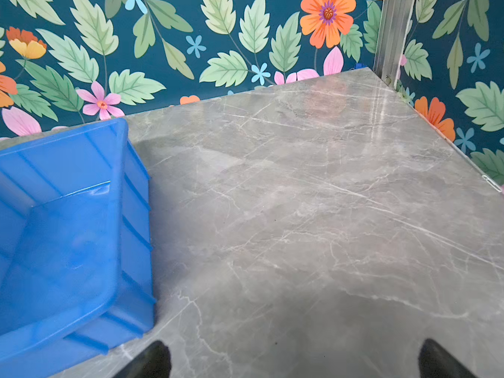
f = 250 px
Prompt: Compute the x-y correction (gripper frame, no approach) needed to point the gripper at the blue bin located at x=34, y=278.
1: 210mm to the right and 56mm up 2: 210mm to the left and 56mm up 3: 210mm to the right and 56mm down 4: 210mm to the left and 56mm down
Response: 4

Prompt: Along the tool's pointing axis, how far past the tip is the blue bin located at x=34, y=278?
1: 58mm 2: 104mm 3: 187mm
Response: 2

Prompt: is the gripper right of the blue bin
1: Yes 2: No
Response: 1

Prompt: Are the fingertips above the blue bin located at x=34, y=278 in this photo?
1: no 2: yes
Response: 1

